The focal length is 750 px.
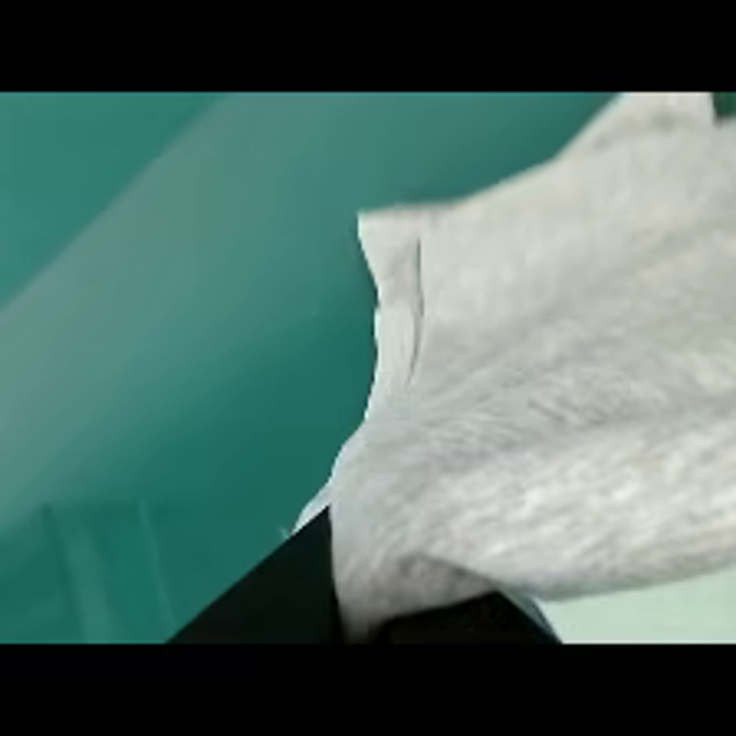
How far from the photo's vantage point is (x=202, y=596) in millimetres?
473

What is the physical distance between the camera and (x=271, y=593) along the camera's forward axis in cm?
11.8

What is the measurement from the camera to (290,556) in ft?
0.438
